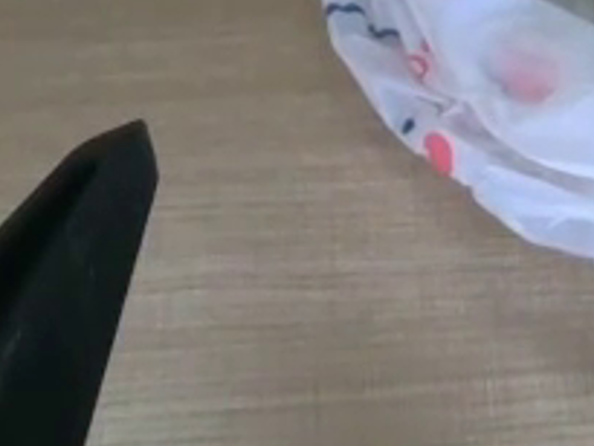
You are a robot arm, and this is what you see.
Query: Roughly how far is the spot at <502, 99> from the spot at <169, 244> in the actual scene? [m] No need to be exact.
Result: about 0.14 m
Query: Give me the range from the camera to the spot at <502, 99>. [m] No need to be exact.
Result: about 0.32 m
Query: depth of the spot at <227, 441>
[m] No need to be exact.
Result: about 0.33 m
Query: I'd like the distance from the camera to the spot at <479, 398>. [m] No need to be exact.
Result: about 0.33 m
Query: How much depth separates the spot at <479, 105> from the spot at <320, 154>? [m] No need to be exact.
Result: about 0.06 m
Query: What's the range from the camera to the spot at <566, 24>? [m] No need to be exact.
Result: about 0.31 m
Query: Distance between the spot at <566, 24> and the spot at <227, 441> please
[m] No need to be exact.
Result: about 0.18 m
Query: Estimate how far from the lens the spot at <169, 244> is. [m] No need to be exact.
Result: about 0.37 m
